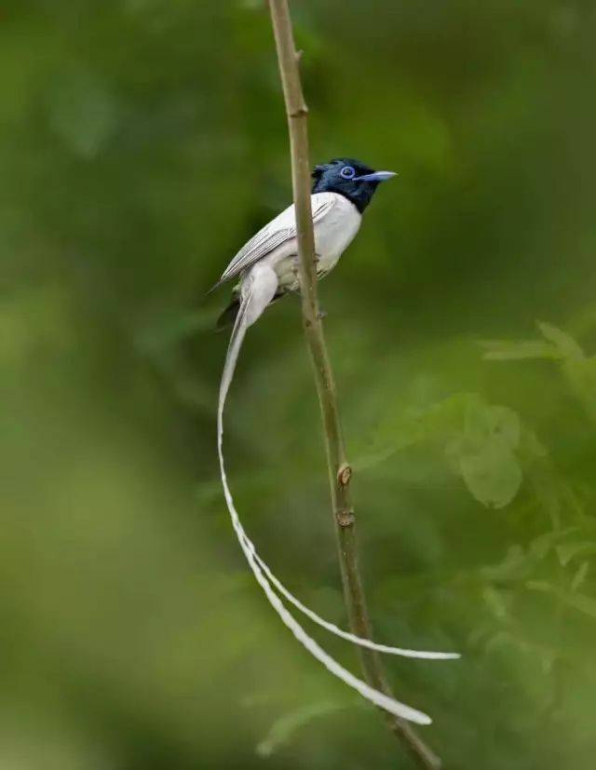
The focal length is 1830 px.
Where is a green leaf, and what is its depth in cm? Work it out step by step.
Position in the image: (293, 725)
Edges: (256, 749), (332, 701)
Size in pixels = sqrt((332 - 256)**2 + (749 - 701)**2) = 90 px
Actual size ~ 5.6 cm
Distance = focal length * actual size / size in pixels = 1830 * 5.6 / 90 = 113.9 cm
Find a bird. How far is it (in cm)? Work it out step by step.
Position in the image: (242, 311)
Edges: (317, 167), (340, 679)
Size in pixels = sqrt((340 - 317)**2 + (679 - 167)**2) = 513 px
Actual size ~ 29.2 cm
Distance = focal length * actual size / size in pixels = 1830 * 29.2 / 513 = 104.2 cm
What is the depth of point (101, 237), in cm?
125.4
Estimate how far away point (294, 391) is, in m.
1.231
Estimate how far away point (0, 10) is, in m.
1.231
